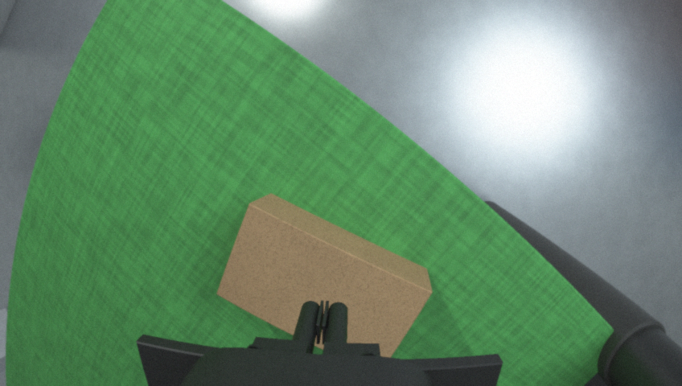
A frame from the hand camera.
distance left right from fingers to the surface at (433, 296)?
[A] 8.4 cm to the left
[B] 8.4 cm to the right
B
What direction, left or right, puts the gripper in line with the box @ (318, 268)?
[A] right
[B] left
B
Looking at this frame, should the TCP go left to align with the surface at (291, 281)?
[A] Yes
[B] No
A
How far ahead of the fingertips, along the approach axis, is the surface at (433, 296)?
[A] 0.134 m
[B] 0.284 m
A
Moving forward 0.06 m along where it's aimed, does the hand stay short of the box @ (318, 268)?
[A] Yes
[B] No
A
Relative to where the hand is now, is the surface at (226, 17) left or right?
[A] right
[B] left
B
